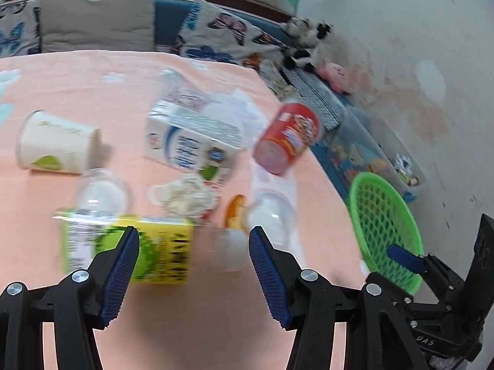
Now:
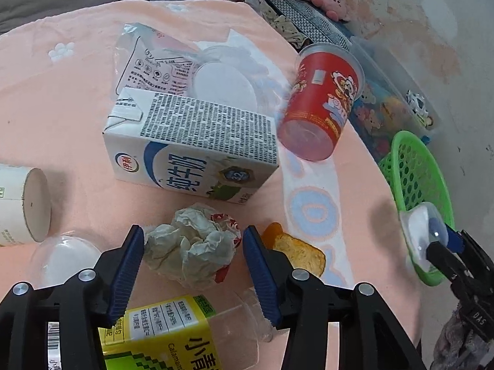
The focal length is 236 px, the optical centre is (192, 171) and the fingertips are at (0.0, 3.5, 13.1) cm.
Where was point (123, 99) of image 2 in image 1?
[160, 106]
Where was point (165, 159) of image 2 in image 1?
[177, 140]
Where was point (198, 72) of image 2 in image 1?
[205, 107]
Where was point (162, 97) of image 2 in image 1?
[182, 109]
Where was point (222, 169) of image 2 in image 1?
[208, 149]
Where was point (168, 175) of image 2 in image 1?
[176, 154]
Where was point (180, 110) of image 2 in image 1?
[191, 116]
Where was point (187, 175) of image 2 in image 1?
[188, 155]
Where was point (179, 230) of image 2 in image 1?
[183, 184]
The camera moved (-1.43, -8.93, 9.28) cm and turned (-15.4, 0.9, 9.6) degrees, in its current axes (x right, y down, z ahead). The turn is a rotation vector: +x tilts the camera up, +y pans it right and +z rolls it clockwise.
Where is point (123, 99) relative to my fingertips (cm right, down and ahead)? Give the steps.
In image 1: (160, 106)
Lens distortion: small
With the camera's turn undone = (160, 106) rotated by (15.4, -0.9, -9.6) degrees = (135, 38)
Parallax in y = 38 - 99 = -61 px
Pixels from centre = 38 - 171 = -133 px
Depth = (focal length * move down - pixels from centre * move ahead) / parallax = (236 * (-8.93) - (-133) * 9.28) / (-61) = (-2107.48 - (-1234.24)) / (-61) = -873.24 / (-61) = 14.3 cm
Right of the camera: about -4.5 cm
Down from the camera: about -4.7 cm
From the fingertips = (right, down, depth) - fingertips = (-4.5, -4.7, 14.3) - (0.0, 3.5, 13.1) = (-4.5, -8.2, 1.2) cm
If I closed now, would that point be between the fingertips? no
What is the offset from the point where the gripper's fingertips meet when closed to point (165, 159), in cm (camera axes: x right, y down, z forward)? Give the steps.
In image 1: (177, 140)
Lens distortion: small
With the camera's turn undone = (177, 140) rotated by (15.4, -0.9, -9.6) degrees = (161, 75)
Parallax in y = 75 - 159 = -84 px
Pixels from centre = 75 - 171 = -96 px
Depth = (focal length * move down - pixels from centre * move ahead) / parallax = (236 * (-8.93) - (-96) * 9.28) / (-84) = (-2107.48 - (-890.88)) / (-84) = -1216.6 / (-84) = 14.5 cm
Right of the camera = (x - centre x) * depth / focal length = (165 - 192) * 14.5 / 236 = -1.7 cm
Down from the camera = (y - centre y) * depth / focal length = (159 - 171) * 14.5 / 236 = -0.7 cm
From the fingertips = (right, down, depth) - fingertips = (-1.7, -0.7, 14.5) - (0.0, 3.5, 13.1) = (-1.7, -4.2, 1.4) cm
If I closed now, would that point be between the fingertips? no
